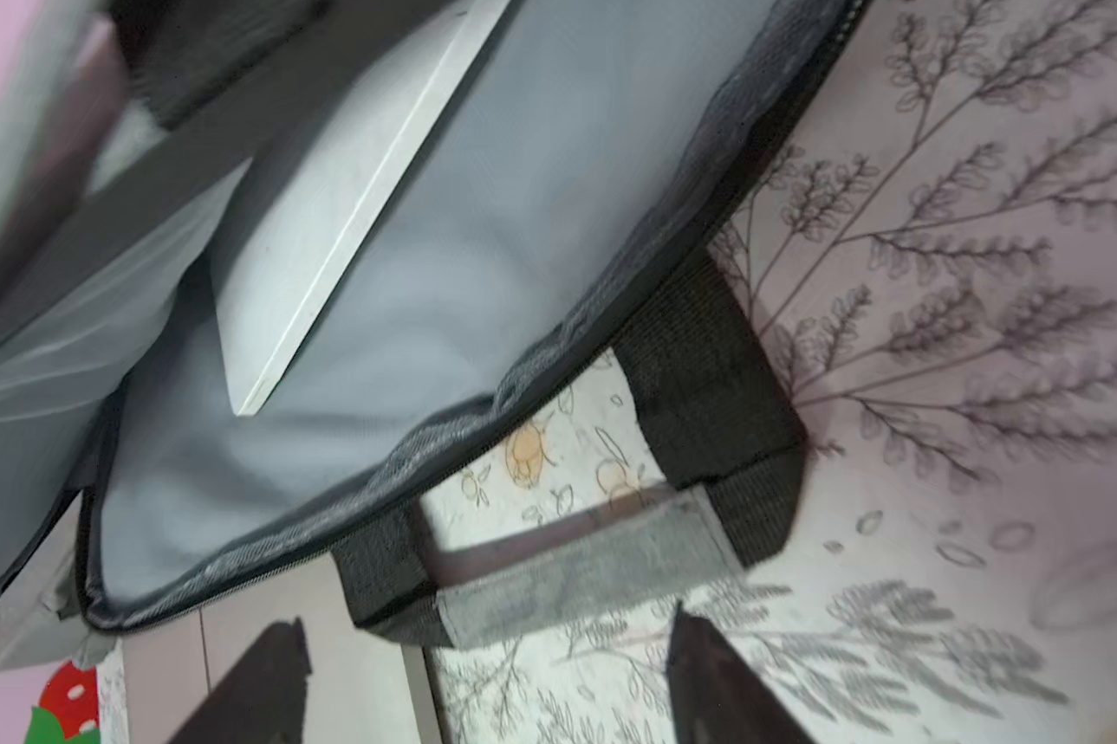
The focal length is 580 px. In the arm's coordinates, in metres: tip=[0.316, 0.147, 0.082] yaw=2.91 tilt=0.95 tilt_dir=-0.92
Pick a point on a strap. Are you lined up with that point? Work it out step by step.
Strap: at (619, 555)
Spot straight below the gripper: (699, 568)
Gap right in the image ≈ -0.023 m
Gap up in the image ≈ -0.002 m
Image right, in the arm's axes = (cos(yaw), sin(yaw)) = (cos(2.91), sin(2.91)) = (-0.973, 0.230)
Image up, in the arm's axes = (-sin(yaw), cos(yaw)) = (-0.230, -0.973)
Move = gap right * image right + gap up * image up = -0.023 * (-0.973, 0.230) + (-0.002) * (-0.230, -0.973) = (0.023, -0.003) m
New position = tip + move = (0.316, 0.147) + (0.023, -0.003) = (0.339, 0.144) m
Distance to move = sqrt(0.023^2 + (-0.003)^2) = 0.023 m
Lined up (within 0.02 m)? 0.023 >= 0.02, so no
